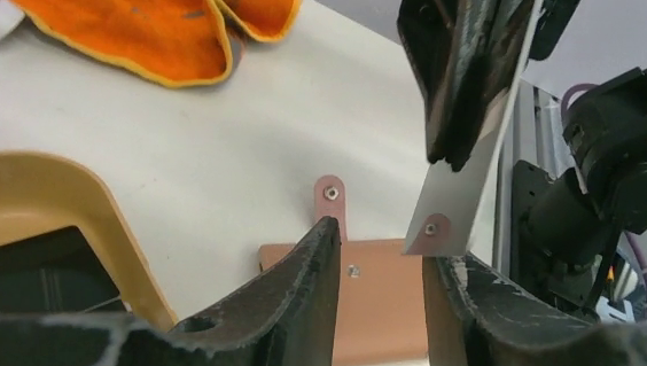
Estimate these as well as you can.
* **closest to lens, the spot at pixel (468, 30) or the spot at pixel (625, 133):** the spot at pixel (468, 30)
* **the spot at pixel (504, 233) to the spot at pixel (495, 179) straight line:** 7 centimeters
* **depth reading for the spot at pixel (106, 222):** 26 centimeters
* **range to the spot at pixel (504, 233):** 39 centimeters
